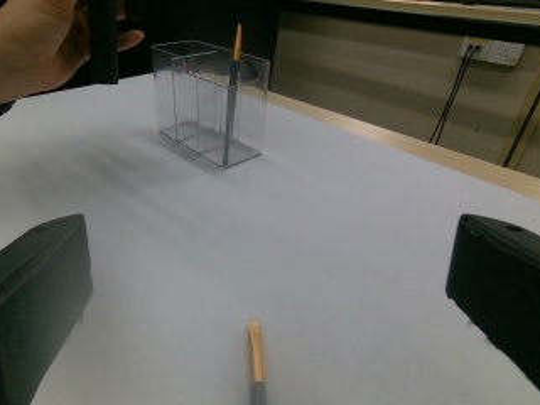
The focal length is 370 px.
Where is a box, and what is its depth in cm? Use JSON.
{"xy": [211, 102], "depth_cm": 35.5}
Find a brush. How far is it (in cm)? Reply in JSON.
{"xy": [257, 355], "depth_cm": 19.2}
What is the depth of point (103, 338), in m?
0.207
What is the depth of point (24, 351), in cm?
6.1
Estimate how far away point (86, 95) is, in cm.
55.8
